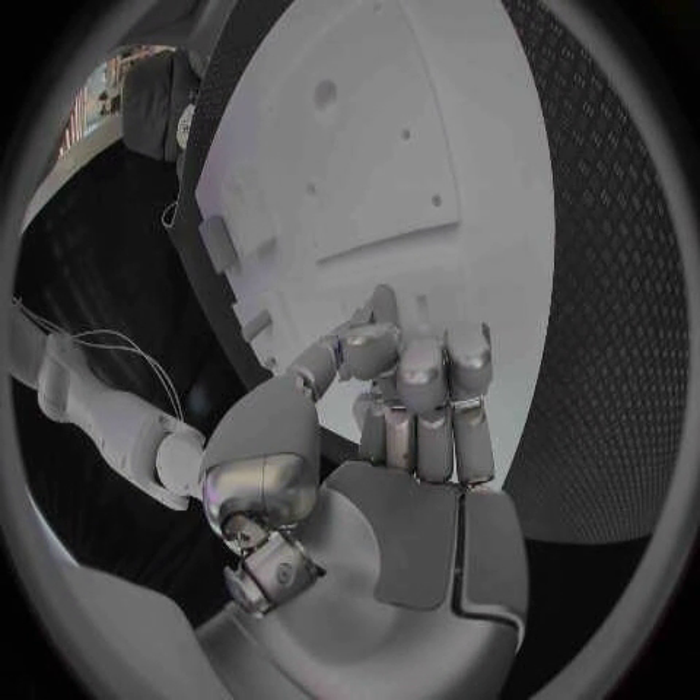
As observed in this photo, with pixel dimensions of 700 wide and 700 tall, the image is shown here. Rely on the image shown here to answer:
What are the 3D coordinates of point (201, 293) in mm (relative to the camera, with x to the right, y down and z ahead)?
(-382, -113, 412)

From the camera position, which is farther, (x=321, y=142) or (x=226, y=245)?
(x=226, y=245)

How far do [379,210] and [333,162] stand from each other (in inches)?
1.57

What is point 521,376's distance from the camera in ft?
0.35

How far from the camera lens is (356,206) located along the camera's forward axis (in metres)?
0.11

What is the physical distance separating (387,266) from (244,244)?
0.15 metres

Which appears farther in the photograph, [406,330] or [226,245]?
[226,245]

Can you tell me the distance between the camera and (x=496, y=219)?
77 millimetres

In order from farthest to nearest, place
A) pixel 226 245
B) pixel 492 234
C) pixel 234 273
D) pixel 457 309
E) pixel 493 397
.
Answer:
pixel 234 273, pixel 226 245, pixel 493 397, pixel 457 309, pixel 492 234

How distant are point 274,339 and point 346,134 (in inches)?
7.91

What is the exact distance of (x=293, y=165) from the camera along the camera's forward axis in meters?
0.12

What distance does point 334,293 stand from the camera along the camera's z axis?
0.16m

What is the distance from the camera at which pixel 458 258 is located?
99mm

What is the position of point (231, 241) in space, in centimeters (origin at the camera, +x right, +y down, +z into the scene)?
(-15.5, -11.1, 21.2)

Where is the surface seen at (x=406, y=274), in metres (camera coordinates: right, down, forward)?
(0.032, -0.036, 0.113)

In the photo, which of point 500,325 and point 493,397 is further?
point 493,397

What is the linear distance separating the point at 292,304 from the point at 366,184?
13.2 centimetres

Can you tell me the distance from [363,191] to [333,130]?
3.8cm

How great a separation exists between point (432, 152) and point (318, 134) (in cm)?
7.2

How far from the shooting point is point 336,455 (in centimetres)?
38.5

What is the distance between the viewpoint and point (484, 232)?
0.08 meters

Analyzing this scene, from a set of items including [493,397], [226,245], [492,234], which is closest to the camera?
[492,234]

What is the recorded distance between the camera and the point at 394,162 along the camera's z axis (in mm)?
84
